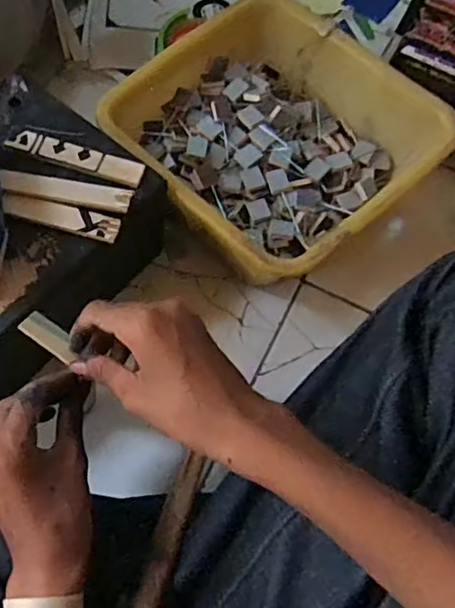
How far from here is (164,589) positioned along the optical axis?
1.396 feet

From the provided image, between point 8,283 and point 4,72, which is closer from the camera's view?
point 8,283

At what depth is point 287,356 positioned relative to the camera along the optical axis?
619 millimetres

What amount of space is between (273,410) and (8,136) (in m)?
0.340

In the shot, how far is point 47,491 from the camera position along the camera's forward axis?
37.3cm

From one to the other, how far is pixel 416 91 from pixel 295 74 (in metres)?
0.135

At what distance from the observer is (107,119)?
1.852ft

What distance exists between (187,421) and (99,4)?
26.02 inches

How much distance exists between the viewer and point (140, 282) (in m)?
0.627

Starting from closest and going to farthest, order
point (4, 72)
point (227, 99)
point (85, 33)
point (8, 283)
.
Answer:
1. point (8, 283)
2. point (4, 72)
3. point (227, 99)
4. point (85, 33)

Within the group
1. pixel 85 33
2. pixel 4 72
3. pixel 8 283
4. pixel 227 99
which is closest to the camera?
pixel 8 283

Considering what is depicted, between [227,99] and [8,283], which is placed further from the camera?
[227,99]

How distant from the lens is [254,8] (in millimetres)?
646

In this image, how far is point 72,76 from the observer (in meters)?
0.722

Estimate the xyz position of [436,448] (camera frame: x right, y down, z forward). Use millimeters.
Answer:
(125, 88, 406)

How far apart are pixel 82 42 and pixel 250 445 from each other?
2.007 feet

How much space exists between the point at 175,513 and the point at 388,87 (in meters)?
0.464

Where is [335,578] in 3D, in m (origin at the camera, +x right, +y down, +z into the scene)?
(0.064, 0.176, 0.412)

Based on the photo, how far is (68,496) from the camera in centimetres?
38.3

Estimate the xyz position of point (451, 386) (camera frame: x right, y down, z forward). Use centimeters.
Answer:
(13.4, 5.0, 40.6)

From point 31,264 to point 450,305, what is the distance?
1.016ft

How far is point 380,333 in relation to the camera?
0.437 meters
